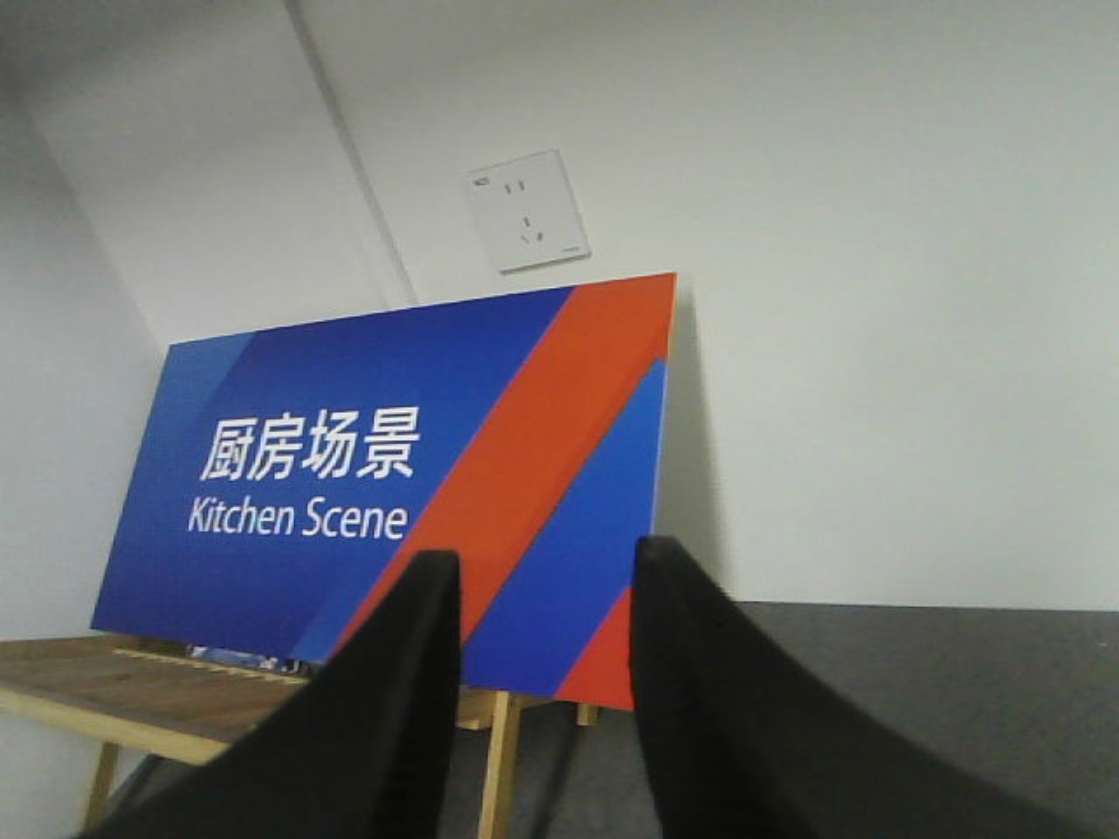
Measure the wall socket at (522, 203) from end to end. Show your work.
Actual size ≈ 9.3 cm
Opposite edges: (509, 161), (543, 268)
Size in the image = √((543 - 509)² + (268 - 161)²) = 112 px
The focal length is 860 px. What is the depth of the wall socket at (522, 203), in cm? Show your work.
Depth = focal length × actual size / size in the image = 860 × 9.3 / 112 = 71.4 cm
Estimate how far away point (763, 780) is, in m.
0.07
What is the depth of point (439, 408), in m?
0.69
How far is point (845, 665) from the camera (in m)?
0.68
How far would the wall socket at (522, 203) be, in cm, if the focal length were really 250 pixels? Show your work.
Depth = focal length × actual size / size in the image = 250 × 9.3 / 112 = 20.8 cm
